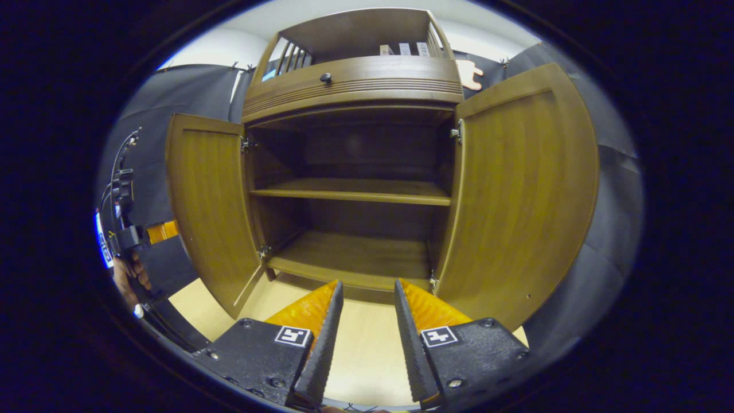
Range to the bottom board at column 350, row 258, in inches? 24.1 in
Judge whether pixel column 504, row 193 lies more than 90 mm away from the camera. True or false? True
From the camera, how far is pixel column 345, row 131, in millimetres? 591 mm
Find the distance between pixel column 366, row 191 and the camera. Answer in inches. 16.2 in
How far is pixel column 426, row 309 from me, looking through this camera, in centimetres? 9.7 cm
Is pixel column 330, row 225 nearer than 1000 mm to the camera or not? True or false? True
